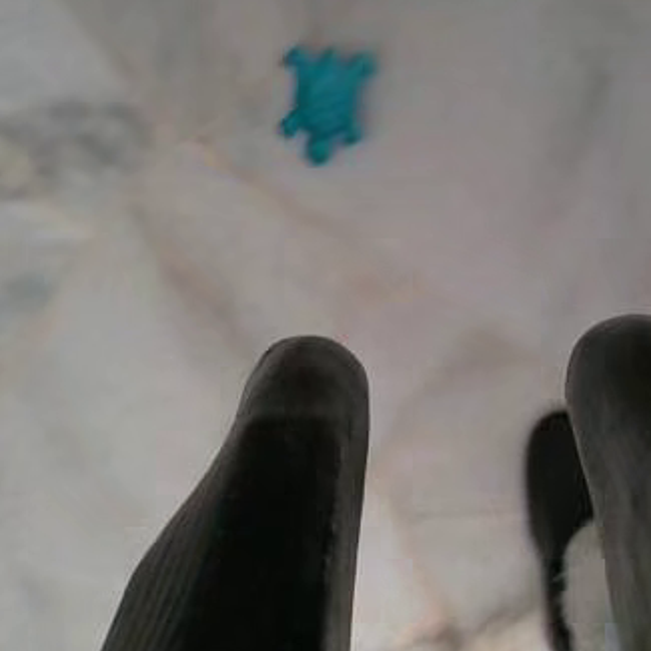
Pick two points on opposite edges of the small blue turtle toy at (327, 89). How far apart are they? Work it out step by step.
True size ~ 8.7 cm
Opposite edges: (323, 163), (330, 49)
Apparent size = sqrt((330 - 323)**2 + (163 - 49)**2) = 114 px
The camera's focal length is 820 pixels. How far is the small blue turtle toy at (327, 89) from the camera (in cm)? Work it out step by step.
Depth = focal length * true size / apparent size = 820 * 8.7 / 114 = 62.6 cm
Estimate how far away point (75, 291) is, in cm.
66.6
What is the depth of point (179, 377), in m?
0.649
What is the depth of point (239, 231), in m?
0.646
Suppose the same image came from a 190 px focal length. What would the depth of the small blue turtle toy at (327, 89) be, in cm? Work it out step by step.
Depth = focal length * true size / apparent size = 190 * 8.7 / 114 = 14.5 cm
